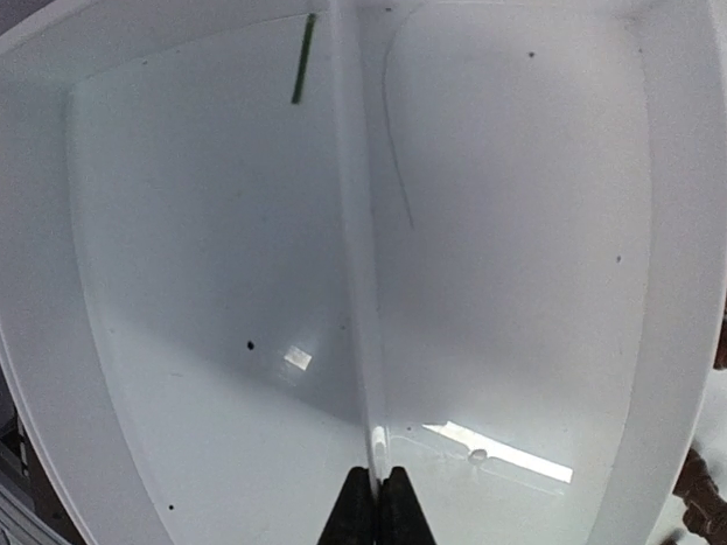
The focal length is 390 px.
Operator: camera to pixel (x=277, y=194) distance pls
Reply in plain English.
Robot: In camera coordinates, pixel (x=277, y=194) has a depth of 9.7 centimetres.
Operator: Depth of pixel (x=378, y=290) from the viewer? Reply in plain English.
Robot: The z-distance from the camera to pixel (x=378, y=290) is 10.0 centimetres.
Operator: How far off is pixel (x=148, y=439) from whoever took this picture? Reply in plain English.
Robot: Pixel (x=148, y=439) is at a depth of 12.1 centimetres.
Operator: Camera-to-pixel (x=400, y=510) range? Reply in plain English.
Robot: The distance between the lens and pixel (x=400, y=510) is 7.0 centimetres.
Operator: From this vantage point, how far off is pixel (x=374, y=218)? Reply in plain English.
Robot: The depth at pixel (x=374, y=218) is 9.6 centimetres.
Operator: please estimate depth for pixel (x=514, y=439)
Reply in plain English.
Robot: In camera coordinates, pixel (x=514, y=439) has a depth of 10.6 centimetres.
Operator: What's the distance between pixel (x=400, y=510) and pixel (x=148, y=439)? Reply in plain English.
Robot: Measured in 3D, the distance from pixel (x=400, y=510) to pixel (x=148, y=439) is 10.2 centimetres.
Operator: What's the distance to pixel (x=328, y=29) from the camera position? Reply in plain English.
Robot: The distance between the lens and pixel (x=328, y=29) is 8.7 centimetres.
